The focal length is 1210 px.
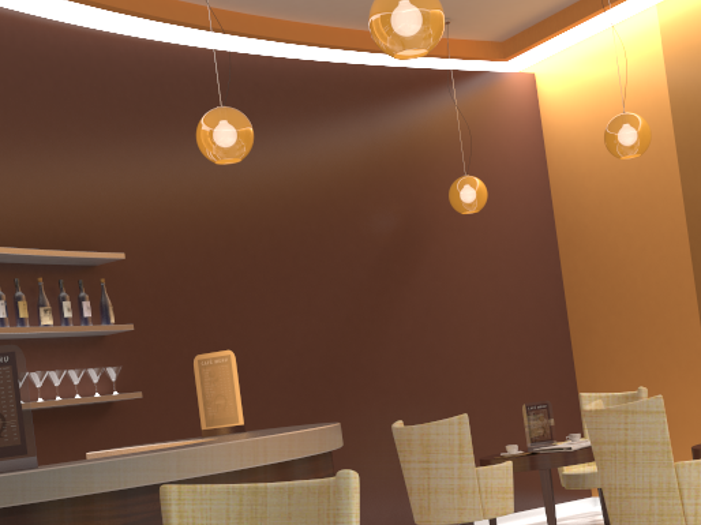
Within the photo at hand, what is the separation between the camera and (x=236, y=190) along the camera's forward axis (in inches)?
343

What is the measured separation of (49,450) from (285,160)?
2.98 metres

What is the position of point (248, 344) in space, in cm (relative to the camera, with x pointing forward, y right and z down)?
(855, -72, 58)

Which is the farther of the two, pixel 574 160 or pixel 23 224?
pixel 574 160

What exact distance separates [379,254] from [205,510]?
20.1ft

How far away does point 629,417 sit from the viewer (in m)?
5.91

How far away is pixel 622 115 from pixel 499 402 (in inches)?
119

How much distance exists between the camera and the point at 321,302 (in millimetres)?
9047

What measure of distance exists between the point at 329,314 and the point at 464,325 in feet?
4.30

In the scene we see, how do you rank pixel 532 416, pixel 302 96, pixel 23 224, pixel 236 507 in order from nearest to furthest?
pixel 236 507
pixel 23 224
pixel 532 416
pixel 302 96

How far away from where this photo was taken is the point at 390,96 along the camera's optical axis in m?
9.77

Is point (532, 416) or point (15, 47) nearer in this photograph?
point (15, 47)

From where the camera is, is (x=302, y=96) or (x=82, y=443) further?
(x=302, y=96)

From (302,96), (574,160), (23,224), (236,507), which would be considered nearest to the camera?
(236,507)

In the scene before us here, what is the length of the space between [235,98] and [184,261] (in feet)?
4.38

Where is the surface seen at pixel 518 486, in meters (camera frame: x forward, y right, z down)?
(9.81, 1.39, 1.84)

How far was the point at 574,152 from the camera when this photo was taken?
10.2 m

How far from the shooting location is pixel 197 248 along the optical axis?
8379mm

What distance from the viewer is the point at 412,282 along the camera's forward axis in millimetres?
9588

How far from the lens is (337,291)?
9.15 m

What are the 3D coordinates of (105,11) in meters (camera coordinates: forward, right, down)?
(8.00, -1.57, -1.61)

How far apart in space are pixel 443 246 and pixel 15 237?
3763 millimetres

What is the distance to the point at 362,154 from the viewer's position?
375 inches
